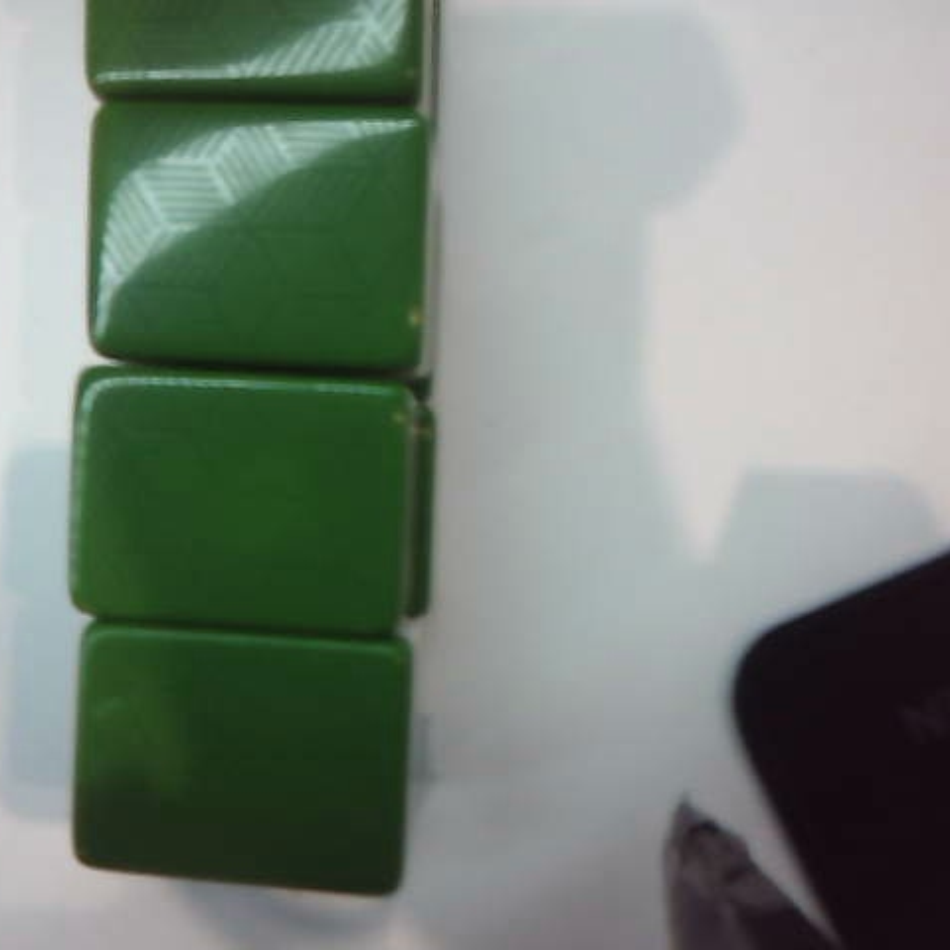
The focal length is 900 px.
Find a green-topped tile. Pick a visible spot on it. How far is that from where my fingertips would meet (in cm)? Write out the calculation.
Where the fingertips would meet: at (310, 837), depth ≈ 9.5 cm
Green-topped tile: at (260, 228), depth ≈ 11.3 cm
Ahead = object depth − fingertip depth = 11.3 − 9.5 = 1.8 cm
Right of the fingertips ≈ -0.8 cm
Down from the fingertips ≈ -6.9 cm
Distance = √(ahead² + right² + down²) = √(1.8² + (-0.8)² + (-6.9)²) = 7.2 cm
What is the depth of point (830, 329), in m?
0.15
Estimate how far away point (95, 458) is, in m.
0.12
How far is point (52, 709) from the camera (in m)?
0.16
